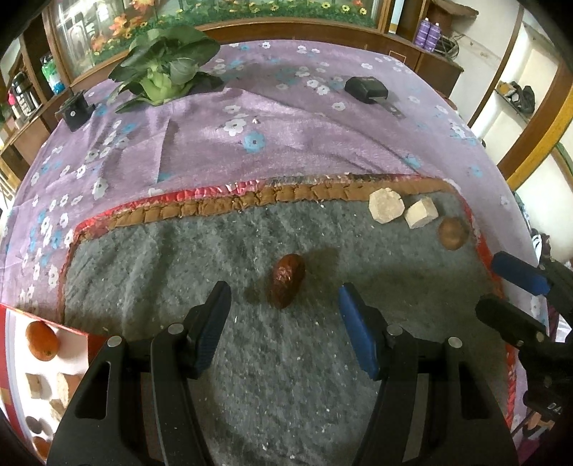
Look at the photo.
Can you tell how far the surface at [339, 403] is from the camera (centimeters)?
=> Approx. 10.1 centimeters.
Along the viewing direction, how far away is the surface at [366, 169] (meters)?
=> Approx. 0.178 meters.
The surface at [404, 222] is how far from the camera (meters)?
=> Approx. 0.155 meters.
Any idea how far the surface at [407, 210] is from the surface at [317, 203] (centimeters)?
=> Approx. 7.0 centimeters.
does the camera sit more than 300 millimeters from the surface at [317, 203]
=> No.
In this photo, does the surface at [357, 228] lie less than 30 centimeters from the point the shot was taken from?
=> Yes.
